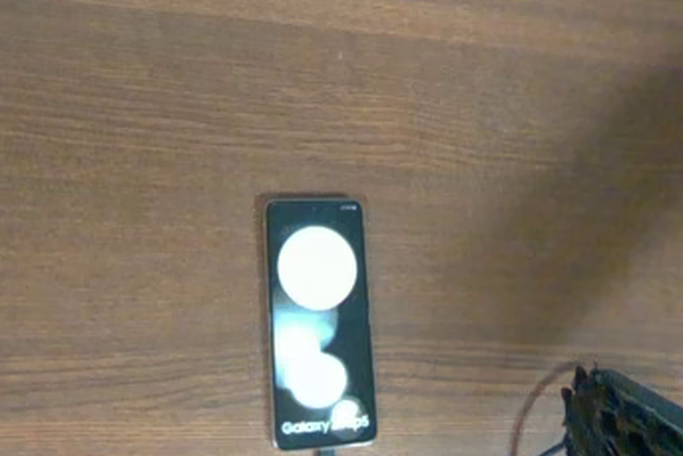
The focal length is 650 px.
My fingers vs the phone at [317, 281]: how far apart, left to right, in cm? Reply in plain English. Lining my fingers up with the phone at [317, 281] takes a sideways move of 2.5 cm to the right.
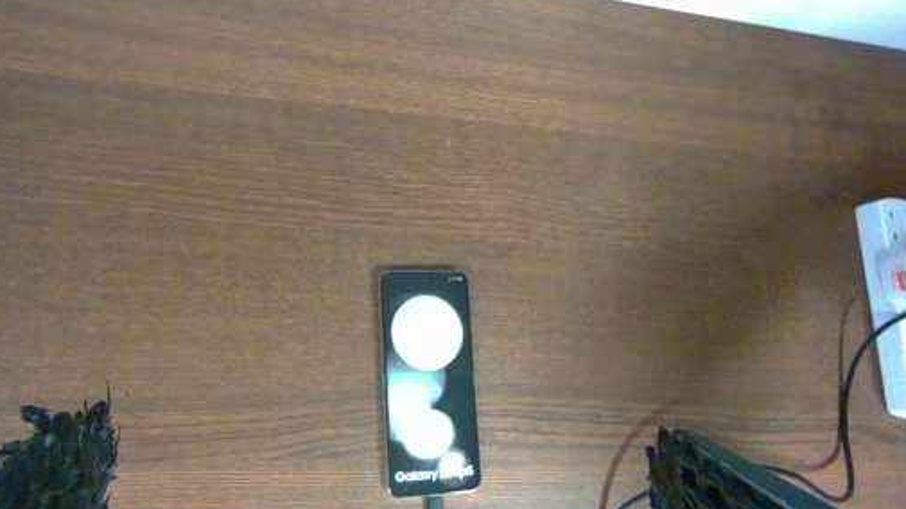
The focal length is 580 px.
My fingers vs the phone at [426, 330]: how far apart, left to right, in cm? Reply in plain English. Lining my fingers up with the phone at [426, 330] takes a sideways move of 2.5 cm to the right.
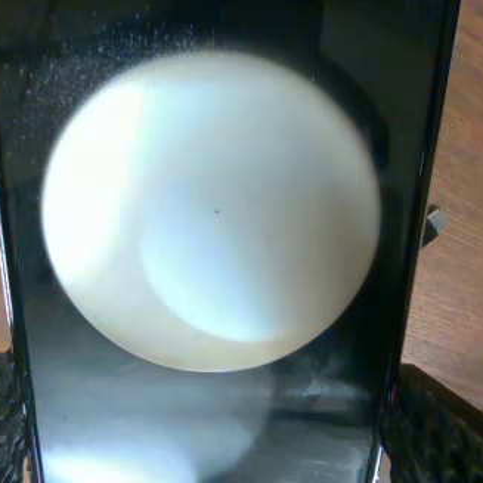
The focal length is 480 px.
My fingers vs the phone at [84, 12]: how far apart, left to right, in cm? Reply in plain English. Lining my fingers up with the phone at [84, 12] takes a sideways move of 1.8 cm to the left.
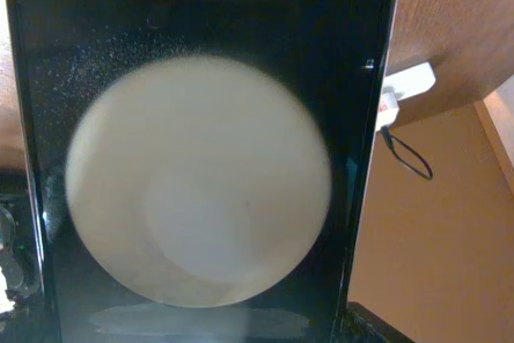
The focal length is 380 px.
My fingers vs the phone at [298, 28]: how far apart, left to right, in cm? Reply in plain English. Lining my fingers up with the phone at [298, 28] takes a sideways move of 1.9 cm to the right.
